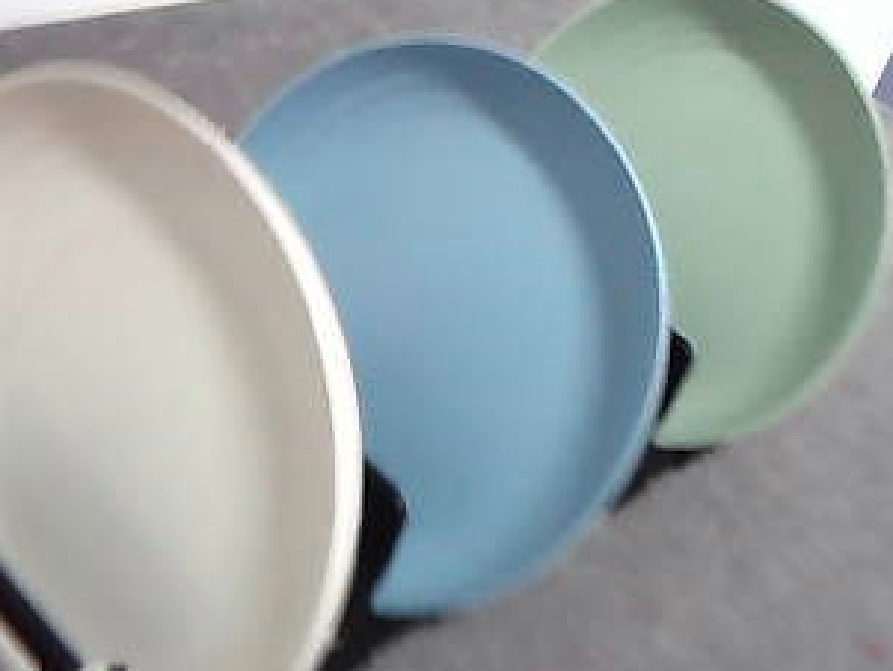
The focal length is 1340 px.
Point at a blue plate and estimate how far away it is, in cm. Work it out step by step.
Position in the image: (464, 200)
Opposite edges: (406, 41), (555, 558)
Apparent size = sqrt((555 - 406)^2 + (558 - 41)^2) = 538 px
True size: about 19.6 cm
Distance from the camera = focal length * true size / apparent size = 1340 * 19.6 / 538 = 48.8 cm
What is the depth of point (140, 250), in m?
0.403
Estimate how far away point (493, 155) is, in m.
0.484
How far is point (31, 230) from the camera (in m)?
0.421
